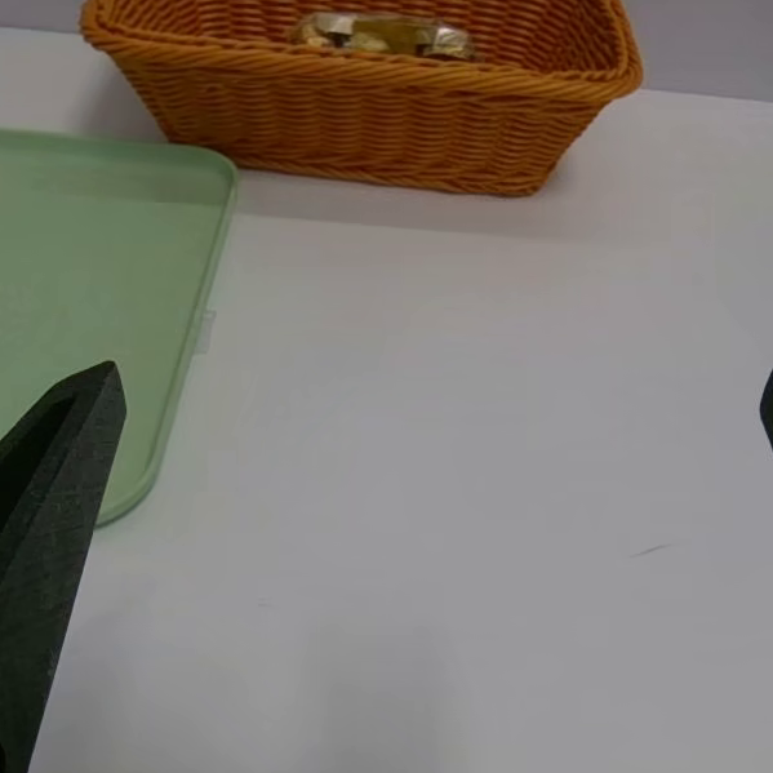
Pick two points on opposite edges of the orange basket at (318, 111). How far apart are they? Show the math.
True span ≈ 26.8 cm
Edges: (124, 74), (640, 74)
Span in the image = 640 - 124 = 516 px
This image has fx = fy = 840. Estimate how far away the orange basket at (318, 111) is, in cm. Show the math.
Depth = focal length × true span / span in the image = 840 × 26.8 / 516 = 43.6 cm
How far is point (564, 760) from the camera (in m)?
0.272
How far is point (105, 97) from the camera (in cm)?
53.5
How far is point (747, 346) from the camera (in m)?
0.422
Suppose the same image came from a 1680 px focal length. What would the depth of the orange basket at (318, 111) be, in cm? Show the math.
Depth = focal length × true span / span in the image = 1680 × 26.8 / 516 = 87.3 cm
